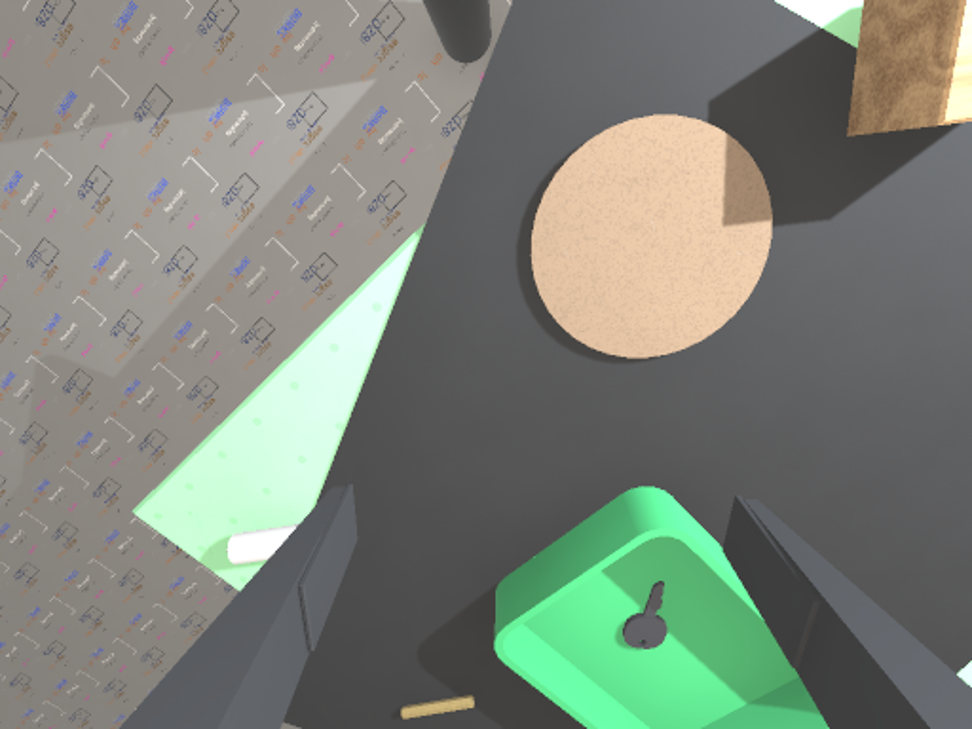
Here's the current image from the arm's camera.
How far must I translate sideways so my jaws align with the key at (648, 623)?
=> 67 mm to the right
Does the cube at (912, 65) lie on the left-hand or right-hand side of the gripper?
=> right
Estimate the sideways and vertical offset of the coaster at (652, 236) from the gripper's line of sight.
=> 46 mm to the right and 52 mm up
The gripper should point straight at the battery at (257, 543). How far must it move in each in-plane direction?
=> 121 mm to the left and 86 mm down
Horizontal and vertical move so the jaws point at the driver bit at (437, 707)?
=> 42 mm to the left and 205 mm down
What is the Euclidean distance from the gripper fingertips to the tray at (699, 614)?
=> 187 mm
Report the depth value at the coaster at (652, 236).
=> 181 mm
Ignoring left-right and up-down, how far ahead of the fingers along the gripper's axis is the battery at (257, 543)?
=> 87 mm
